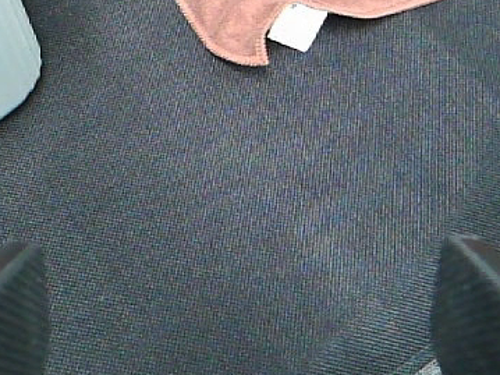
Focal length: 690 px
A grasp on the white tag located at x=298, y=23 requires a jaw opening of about 2.6 cm.
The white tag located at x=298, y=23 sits 42.5 cm from the camera.
